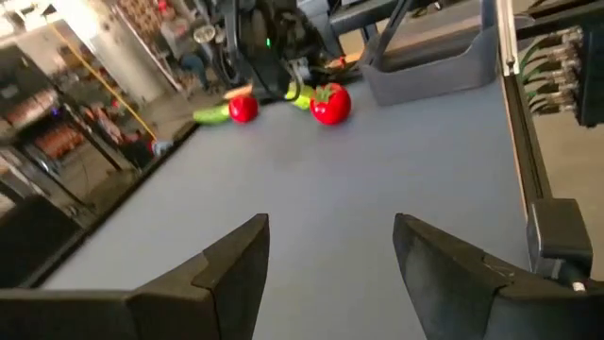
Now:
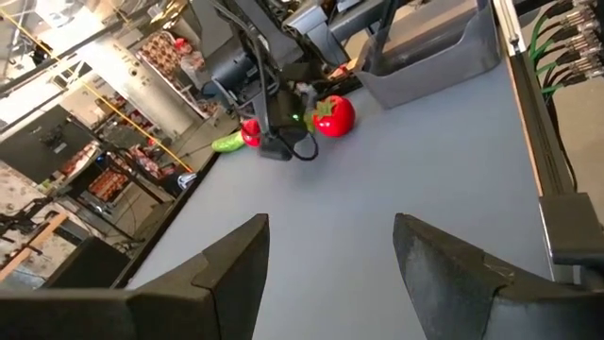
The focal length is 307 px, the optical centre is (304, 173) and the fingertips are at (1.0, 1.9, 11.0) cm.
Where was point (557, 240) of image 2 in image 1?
[549, 238]
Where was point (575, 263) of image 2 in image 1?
[559, 258]
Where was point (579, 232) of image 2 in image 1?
[568, 232]
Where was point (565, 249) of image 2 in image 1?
[555, 246]
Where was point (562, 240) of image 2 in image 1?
[554, 238]
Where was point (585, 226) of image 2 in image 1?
[573, 227]
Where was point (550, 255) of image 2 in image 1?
[539, 249]
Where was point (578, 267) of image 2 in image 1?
[560, 261]
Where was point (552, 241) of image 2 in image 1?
[544, 238]
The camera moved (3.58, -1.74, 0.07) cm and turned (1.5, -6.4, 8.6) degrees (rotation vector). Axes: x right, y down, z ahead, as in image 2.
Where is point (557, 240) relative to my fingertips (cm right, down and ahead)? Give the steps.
Same point in image 1: (549, 238)
Lens distortion: small
Corrected for the turn = (549, 238) rotated by (-1.5, 6.4, -8.6) degrees = (621, 209)
Parallax in x = 621 - 557 = 64 px
Pixels from centre = 621 - 304 = 317 px
Depth = (focal length * move right - pixels from centre * move ahead) / parallax = (307 * 3.58 - 317 * 0.07) / 64 = (1099.06 - 22.19) / 64 = 1076.87 / 64 = 16.8 cm
Right of the camera ≈ 14.0 cm
Down from the camera ≈ 3.7 cm
From the fingertips = (right, down, depth) - fingertips = (14.0, 3.7, 16.8) - (1.0, 1.9, 11.0) = (13.0, 1.8, 5.8) cm
Between the fingers? no
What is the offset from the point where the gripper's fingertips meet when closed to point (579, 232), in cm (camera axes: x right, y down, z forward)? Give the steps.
Same point in image 1: (568, 232)
Lens distortion: small
Corrected for the turn = (568, 232) rotated by (-1.5, 6.4, -8.6) degrees = (643, 200)
Parallax in x = 643 - 579 = 64 px
Pixels from centre = 643 - 304 = 339 px
Depth = (focal length * move right - pixels from centre * move ahead) / parallax = (307 * 3.58 - 339 * 0.07) / 64 = (1099.06 - 23.73) / 64 = 1075.33 / 64 = 16.8 cm
Right of the camera ≈ 15.3 cm
Down from the camera ≈ 3.3 cm
From the fingertips = (right, down, depth) - fingertips = (15.3, 3.3, 16.8) - (1.0, 1.9, 11.0) = (14.3, 1.4, 5.8) cm
Between the fingers? no
